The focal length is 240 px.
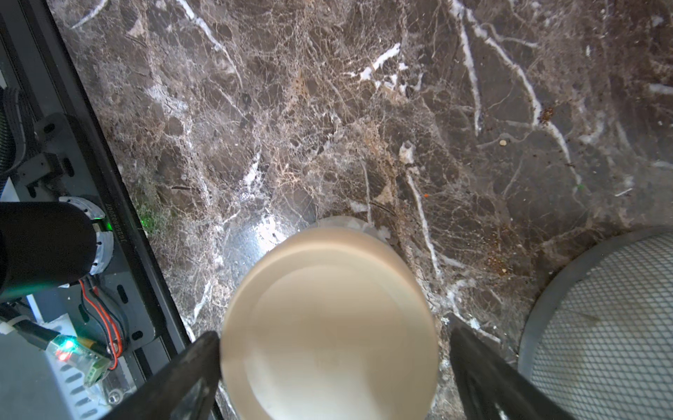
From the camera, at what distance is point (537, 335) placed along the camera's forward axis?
6.78 inches

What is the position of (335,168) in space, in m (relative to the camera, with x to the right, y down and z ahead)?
(0.000, -0.031, 0.194)

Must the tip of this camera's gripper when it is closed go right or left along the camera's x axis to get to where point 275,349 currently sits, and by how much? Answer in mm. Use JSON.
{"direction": "left", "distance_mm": 22}

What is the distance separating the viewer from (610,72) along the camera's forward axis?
17.7cm

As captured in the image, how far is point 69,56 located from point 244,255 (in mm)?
229

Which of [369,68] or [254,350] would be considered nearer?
[254,350]

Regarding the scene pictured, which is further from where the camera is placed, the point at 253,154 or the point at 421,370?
the point at 253,154

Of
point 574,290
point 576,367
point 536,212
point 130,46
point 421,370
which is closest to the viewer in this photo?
point 421,370

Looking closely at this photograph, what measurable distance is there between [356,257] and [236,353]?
0.181ft

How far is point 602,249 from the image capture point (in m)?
0.17

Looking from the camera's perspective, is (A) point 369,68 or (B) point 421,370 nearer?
(B) point 421,370

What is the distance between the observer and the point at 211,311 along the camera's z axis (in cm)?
20.6

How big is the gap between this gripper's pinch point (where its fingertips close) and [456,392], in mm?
164

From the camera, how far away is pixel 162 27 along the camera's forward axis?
0.20 metres

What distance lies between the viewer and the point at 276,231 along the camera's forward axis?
0.653 feet

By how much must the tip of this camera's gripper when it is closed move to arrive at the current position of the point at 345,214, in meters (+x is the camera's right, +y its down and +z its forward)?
(0.007, -0.046, 0.099)

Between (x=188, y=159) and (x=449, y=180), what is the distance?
219 millimetres

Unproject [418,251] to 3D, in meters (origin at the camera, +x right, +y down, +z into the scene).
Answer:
(0.067, 0.032, 0.191)

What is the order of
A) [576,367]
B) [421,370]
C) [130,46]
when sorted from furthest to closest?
[130,46]
[576,367]
[421,370]

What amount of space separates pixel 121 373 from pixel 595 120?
438mm

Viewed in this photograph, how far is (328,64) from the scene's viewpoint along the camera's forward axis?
0.19 m

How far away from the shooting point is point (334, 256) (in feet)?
0.27

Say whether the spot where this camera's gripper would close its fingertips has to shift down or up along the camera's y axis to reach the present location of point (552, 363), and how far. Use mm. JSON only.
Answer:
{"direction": "down", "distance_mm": 45}

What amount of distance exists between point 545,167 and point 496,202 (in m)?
0.04

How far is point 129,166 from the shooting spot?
208 millimetres

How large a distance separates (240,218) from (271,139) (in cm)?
6.7

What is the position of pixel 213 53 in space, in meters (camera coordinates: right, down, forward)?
(-0.103, -0.122, 0.199)
